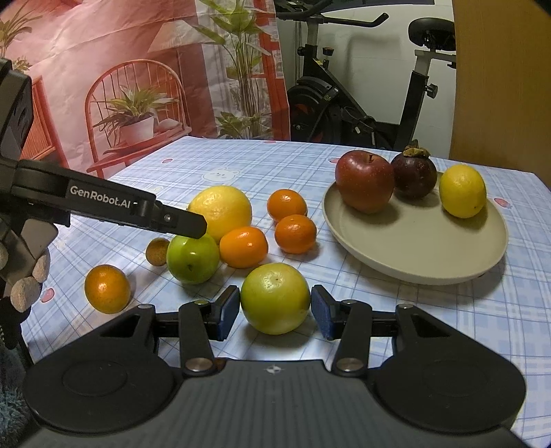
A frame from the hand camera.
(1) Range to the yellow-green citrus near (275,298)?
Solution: Depth: 132 millimetres.
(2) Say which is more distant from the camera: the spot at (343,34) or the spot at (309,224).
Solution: My answer is the spot at (343,34).
